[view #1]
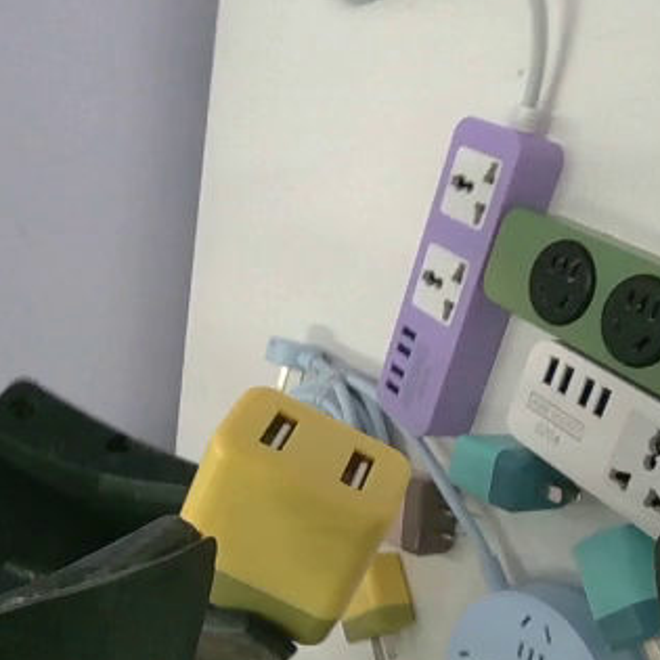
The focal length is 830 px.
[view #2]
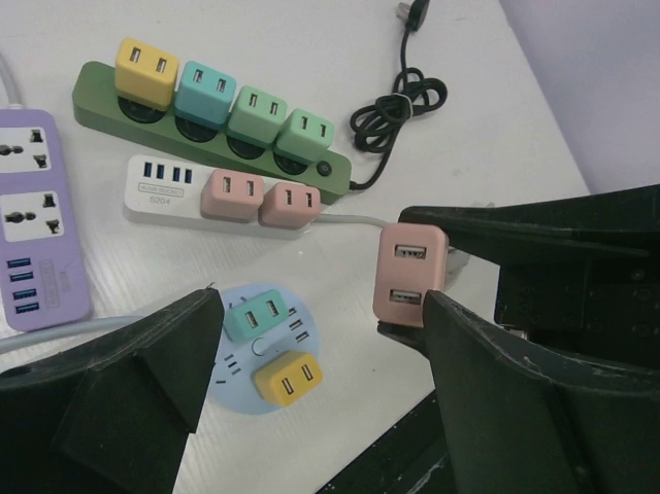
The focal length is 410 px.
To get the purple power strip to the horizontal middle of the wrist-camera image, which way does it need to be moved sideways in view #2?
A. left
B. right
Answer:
B. right
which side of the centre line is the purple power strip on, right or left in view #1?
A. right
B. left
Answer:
A. right
